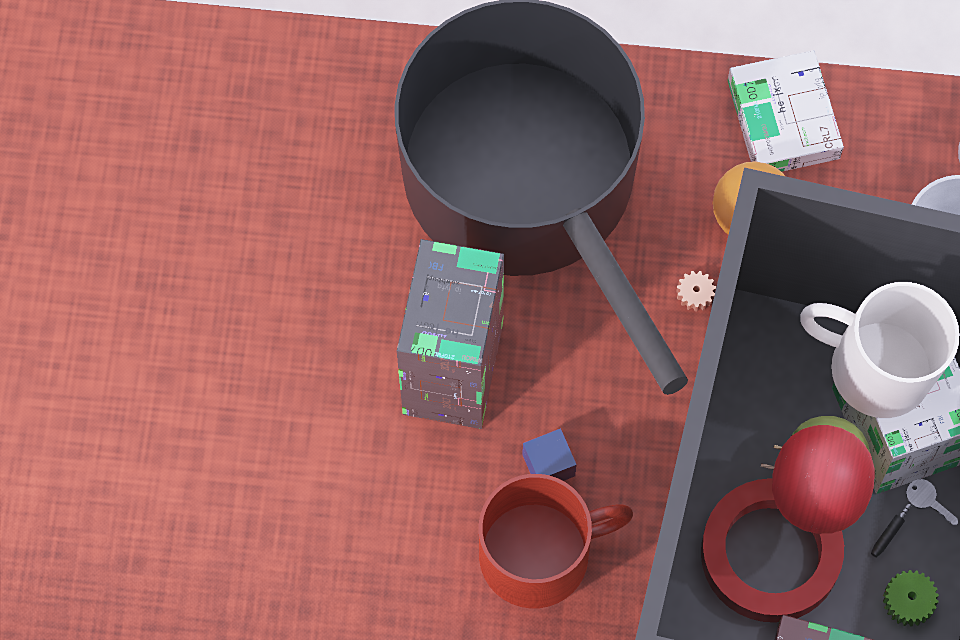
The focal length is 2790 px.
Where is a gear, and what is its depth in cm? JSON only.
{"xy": [914, 590], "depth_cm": 218.7}
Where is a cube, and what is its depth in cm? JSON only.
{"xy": [550, 456], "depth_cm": 221.2}
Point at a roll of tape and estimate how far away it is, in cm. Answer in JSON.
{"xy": [750, 596], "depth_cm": 217.9}
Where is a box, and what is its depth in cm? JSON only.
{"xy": [451, 333], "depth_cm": 211.3}
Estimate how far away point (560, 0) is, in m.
3.121
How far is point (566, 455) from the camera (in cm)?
221.2
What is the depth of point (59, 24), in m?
2.378
